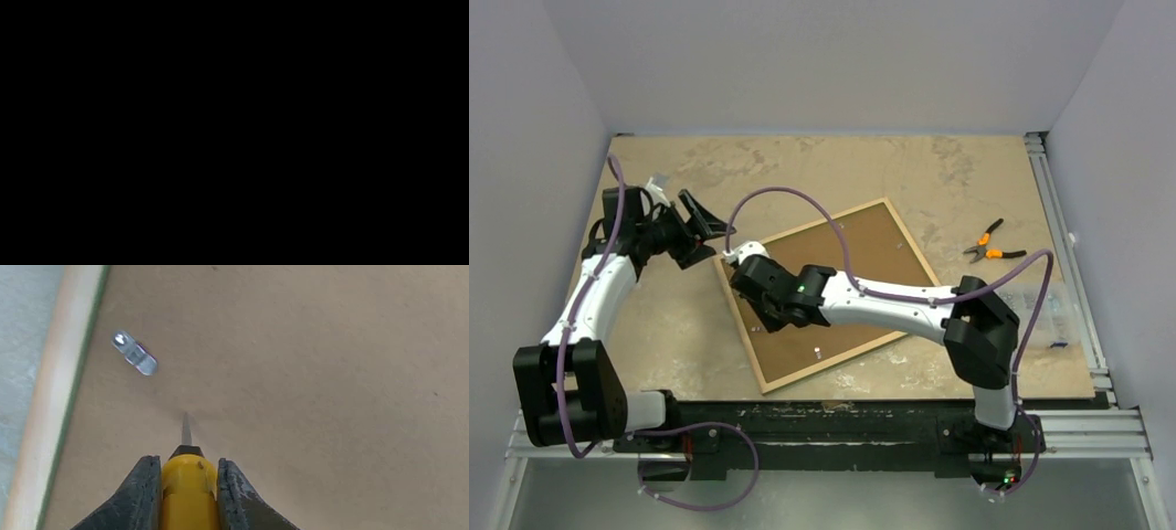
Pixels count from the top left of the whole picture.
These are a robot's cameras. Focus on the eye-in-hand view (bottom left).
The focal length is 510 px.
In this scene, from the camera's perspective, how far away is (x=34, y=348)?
0.713 ft

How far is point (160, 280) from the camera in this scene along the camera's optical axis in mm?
203

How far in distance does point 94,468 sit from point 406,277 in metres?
0.155

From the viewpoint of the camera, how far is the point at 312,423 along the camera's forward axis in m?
0.221

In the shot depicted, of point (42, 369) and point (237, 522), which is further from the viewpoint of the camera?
point (42, 369)

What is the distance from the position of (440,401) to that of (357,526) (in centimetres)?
6.7

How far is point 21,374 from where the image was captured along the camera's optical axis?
21.9 centimetres

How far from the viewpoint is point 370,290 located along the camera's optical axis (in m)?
0.209

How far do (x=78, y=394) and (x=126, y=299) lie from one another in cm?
4.6

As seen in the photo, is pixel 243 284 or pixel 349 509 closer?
pixel 243 284

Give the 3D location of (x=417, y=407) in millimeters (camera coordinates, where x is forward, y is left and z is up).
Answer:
(222, -78, -4)

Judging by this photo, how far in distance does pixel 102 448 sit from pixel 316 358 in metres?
0.100

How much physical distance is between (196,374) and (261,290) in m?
0.044

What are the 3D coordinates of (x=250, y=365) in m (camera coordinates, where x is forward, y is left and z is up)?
(0.214, -0.006, 0.014)

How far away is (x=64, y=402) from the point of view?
20.8cm

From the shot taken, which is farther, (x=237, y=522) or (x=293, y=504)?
(x=293, y=504)

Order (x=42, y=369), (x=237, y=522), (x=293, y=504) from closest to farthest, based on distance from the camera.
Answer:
(x=237, y=522) → (x=42, y=369) → (x=293, y=504)

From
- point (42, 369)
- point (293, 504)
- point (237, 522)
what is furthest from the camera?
point (293, 504)

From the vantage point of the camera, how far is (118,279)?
20.3cm

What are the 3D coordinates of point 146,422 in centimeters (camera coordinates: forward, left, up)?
(21.8, 3.9, -1.1)

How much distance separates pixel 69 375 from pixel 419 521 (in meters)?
0.168

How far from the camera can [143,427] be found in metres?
0.218

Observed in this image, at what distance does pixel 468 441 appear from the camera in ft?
0.746
